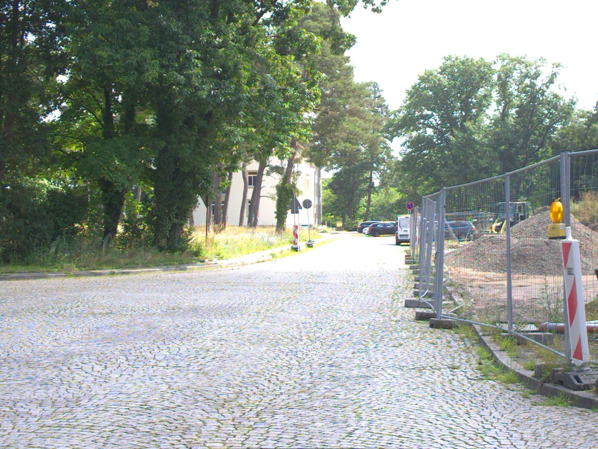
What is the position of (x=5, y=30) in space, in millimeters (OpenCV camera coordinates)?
(-9885, -6495, 43124)

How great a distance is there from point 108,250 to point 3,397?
1287 inches

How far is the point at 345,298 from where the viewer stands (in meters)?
26.5

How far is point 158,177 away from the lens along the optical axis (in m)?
49.6

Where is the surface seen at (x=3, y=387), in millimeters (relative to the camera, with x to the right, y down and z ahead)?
(-2816, 1546, 12216)

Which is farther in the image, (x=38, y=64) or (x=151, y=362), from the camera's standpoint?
(x=38, y=64)

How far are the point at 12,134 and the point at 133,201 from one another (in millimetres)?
7315

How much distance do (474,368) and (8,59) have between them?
109 feet

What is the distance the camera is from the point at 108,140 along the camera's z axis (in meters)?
45.4

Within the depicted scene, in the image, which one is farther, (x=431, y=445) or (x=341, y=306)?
(x=341, y=306)

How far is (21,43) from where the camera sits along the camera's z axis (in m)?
42.9

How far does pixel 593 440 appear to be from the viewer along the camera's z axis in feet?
30.0

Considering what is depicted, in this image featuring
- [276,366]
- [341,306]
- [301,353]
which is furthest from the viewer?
[341,306]

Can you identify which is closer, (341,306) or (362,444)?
(362,444)

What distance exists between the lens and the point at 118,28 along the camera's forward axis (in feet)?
132

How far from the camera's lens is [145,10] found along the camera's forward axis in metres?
41.4

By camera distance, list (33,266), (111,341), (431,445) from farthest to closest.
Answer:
1. (33,266)
2. (111,341)
3. (431,445)

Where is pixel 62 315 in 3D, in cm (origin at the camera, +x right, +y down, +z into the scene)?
(-388, 148, 2100)

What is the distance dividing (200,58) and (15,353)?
27116 millimetres

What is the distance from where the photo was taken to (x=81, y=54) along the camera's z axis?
4370 centimetres

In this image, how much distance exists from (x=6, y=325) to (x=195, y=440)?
10331 millimetres

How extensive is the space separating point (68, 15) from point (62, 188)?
6153 millimetres

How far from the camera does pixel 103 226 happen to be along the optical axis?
45424 mm
